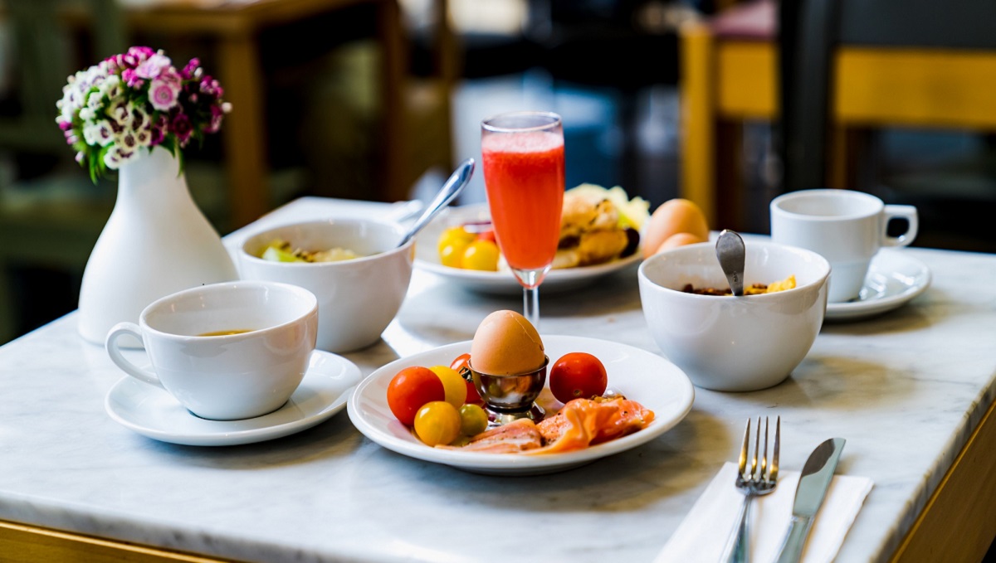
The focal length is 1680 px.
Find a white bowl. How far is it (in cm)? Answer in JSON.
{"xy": [733, 322], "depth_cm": 106.7}
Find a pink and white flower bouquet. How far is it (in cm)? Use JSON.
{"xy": [138, 109], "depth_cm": 118.0}
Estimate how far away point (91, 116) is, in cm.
117.6
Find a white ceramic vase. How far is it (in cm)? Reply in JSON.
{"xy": [148, 247], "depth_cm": 122.2}
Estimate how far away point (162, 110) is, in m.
1.191
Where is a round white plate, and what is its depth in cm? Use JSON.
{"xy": [622, 378], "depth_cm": 109.0}
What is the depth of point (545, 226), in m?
1.183
